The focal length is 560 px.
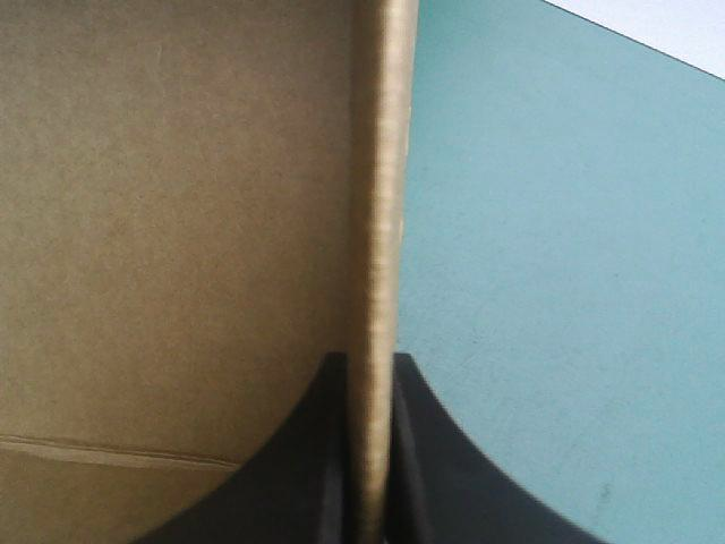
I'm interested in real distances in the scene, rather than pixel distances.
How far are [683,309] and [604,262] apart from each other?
0.06m

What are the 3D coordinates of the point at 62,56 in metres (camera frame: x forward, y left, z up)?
(0.162, 0.085, 0.054)

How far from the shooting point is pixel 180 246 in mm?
174

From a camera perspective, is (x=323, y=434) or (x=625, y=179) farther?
(x=625, y=179)

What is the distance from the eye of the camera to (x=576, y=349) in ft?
1.27

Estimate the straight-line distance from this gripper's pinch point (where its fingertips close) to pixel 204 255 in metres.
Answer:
0.08

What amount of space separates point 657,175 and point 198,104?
0.40 m

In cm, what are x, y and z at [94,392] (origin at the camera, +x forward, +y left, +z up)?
(18.5, 8.8, -4.8)

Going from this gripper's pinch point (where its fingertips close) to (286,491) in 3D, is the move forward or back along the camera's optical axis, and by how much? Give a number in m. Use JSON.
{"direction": "back", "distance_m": 0.052}

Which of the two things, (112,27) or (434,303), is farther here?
(434,303)

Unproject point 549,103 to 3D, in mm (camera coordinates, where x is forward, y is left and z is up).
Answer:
(463, -155, 117)

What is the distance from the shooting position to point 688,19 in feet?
1.67

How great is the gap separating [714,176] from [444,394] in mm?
286

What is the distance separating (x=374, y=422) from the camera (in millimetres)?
95

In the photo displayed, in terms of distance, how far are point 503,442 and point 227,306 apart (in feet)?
0.82

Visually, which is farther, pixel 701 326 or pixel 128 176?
pixel 701 326

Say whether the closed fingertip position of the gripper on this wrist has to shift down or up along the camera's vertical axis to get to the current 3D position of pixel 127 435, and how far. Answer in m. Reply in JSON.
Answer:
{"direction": "down", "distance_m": 0.031}

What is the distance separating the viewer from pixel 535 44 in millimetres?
484

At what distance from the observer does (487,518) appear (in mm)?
64

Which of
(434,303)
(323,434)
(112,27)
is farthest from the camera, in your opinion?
(434,303)

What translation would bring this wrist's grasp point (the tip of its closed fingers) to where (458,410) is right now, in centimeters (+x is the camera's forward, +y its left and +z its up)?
(24.3, -6.2, -7.5)

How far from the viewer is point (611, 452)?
36.4 centimetres

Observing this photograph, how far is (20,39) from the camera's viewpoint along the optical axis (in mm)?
160

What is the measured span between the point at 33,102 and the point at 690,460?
411mm

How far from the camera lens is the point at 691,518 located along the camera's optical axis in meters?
0.35

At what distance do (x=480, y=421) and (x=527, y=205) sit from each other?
16.4 cm

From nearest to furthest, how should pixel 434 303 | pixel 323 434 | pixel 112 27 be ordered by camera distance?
pixel 323 434 < pixel 112 27 < pixel 434 303
